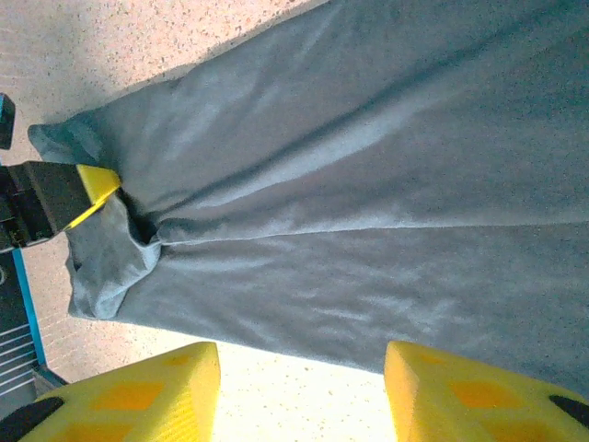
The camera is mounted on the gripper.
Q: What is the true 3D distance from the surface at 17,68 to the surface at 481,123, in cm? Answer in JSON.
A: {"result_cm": 54.5}
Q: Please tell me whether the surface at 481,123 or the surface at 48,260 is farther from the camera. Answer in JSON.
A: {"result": "surface at 48,260"}
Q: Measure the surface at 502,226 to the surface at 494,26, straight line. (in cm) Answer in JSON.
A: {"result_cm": 9.4}
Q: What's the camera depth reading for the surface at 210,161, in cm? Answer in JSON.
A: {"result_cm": 28.4}
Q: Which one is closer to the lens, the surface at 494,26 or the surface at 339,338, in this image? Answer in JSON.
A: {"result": "surface at 494,26"}
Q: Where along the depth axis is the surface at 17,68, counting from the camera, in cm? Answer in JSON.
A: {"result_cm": 45.3}
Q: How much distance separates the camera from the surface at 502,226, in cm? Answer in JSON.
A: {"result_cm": 17.9}
